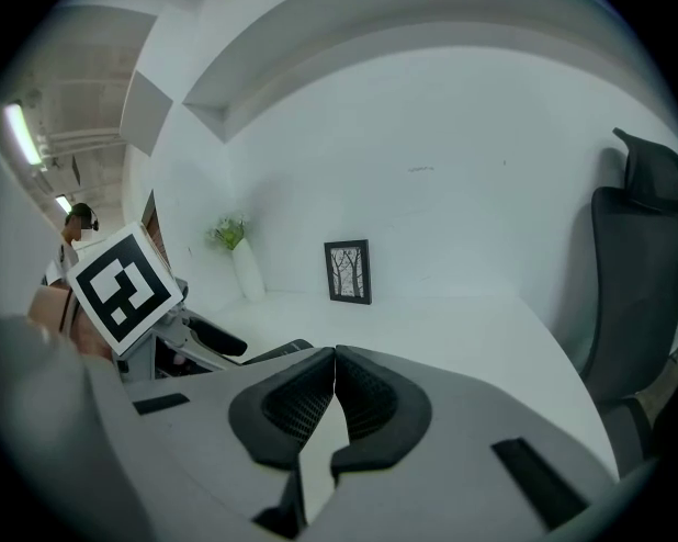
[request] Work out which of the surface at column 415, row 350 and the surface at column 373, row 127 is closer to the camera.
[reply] The closer one is the surface at column 415, row 350.
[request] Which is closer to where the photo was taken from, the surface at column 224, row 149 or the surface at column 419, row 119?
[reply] The surface at column 419, row 119 is nearer the lens.
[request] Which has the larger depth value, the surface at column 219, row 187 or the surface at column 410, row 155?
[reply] That would be the surface at column 219, row 187.
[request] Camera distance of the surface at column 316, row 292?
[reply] Somewhere near 46.5 centimetres.
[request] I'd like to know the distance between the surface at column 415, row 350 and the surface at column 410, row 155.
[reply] Approximately 34.7 centimetres.
